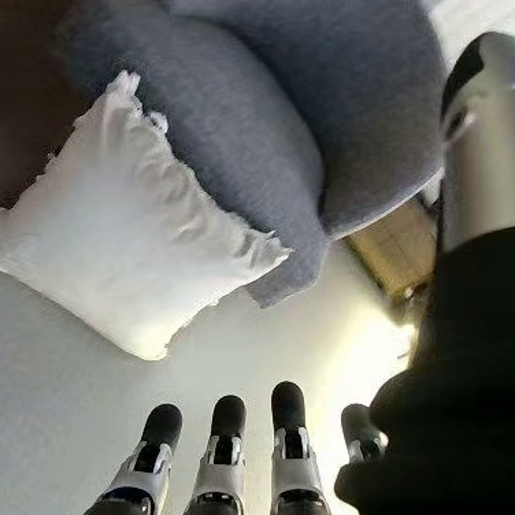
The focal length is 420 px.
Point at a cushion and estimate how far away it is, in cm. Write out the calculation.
Pixel: (118, 236)
Edge pixels: (54, 158), (191, 318)
Span in the image = √((191 − 54)² + (318 − 158)²) = 211 px
True span ≈ 33.7 cm
Distance from the camera = focal length × true span / span in the image = 420 × 33.7 / 211 = 67.1 cm
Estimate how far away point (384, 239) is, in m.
2.037
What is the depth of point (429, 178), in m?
0.849
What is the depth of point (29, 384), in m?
0.706
